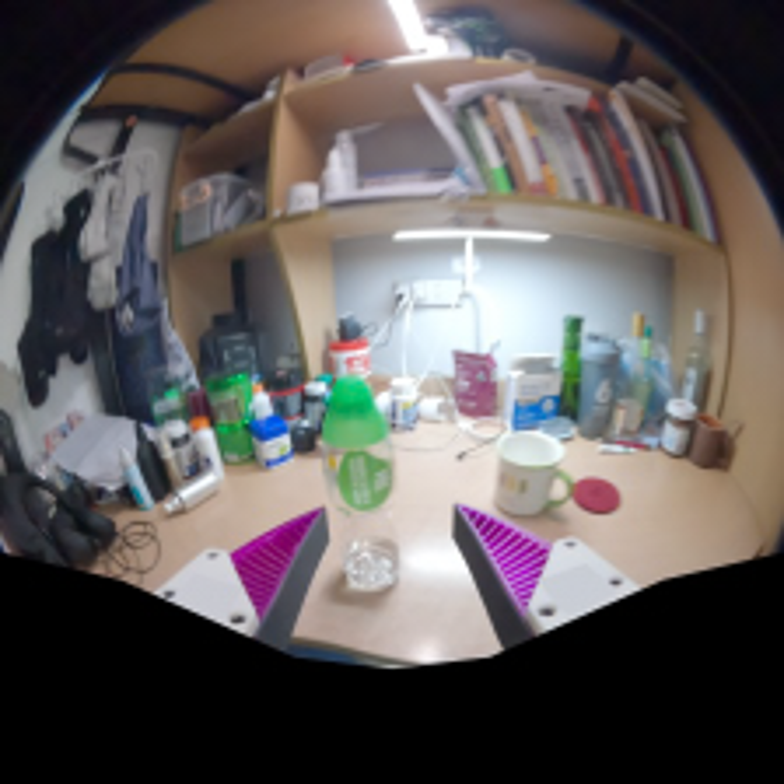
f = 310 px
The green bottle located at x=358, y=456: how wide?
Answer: 5.4 centimeters
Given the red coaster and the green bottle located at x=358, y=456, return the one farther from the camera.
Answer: the red coaster
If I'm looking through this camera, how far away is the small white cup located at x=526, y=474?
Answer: 35.0 centimeters
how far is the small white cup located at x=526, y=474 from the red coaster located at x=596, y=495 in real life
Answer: 16.5 centimeters
